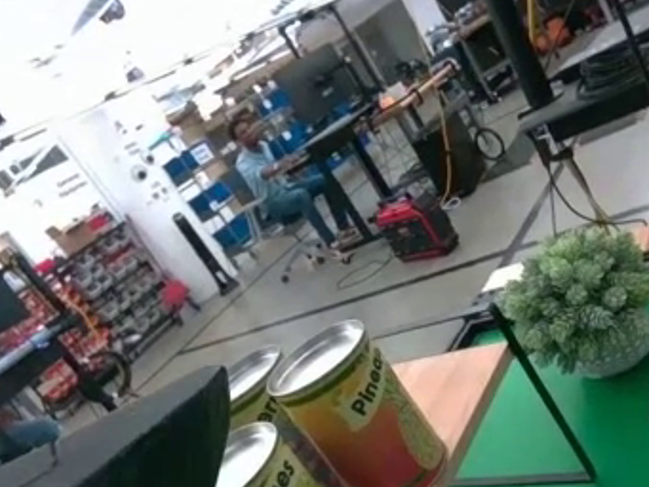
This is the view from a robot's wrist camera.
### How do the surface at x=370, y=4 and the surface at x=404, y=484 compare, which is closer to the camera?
The surface at x=404, y=484.

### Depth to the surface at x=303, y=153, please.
5.01m.

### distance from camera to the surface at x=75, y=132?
5.62m.

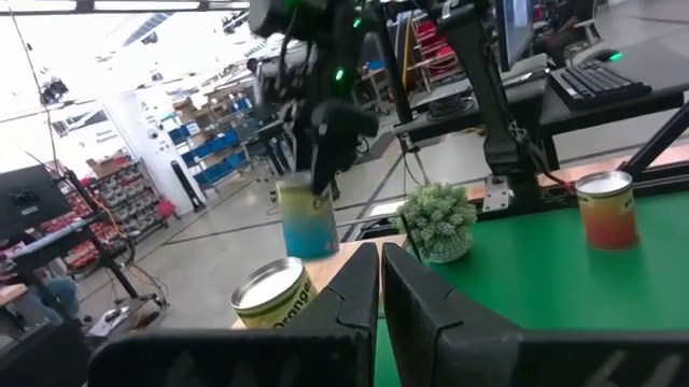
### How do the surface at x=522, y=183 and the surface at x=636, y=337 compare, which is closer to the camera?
The surface at x=636, y=337.

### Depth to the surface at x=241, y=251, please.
3.64m.

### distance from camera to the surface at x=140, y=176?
5.39m.

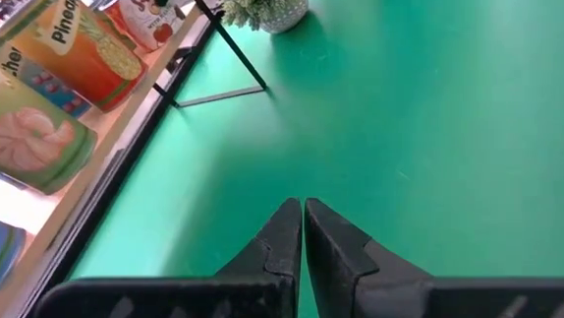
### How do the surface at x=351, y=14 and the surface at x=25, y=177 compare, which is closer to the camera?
The surface at x=25, y=177.

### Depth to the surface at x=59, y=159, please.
0.24m.

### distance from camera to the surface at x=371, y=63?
0.38m.

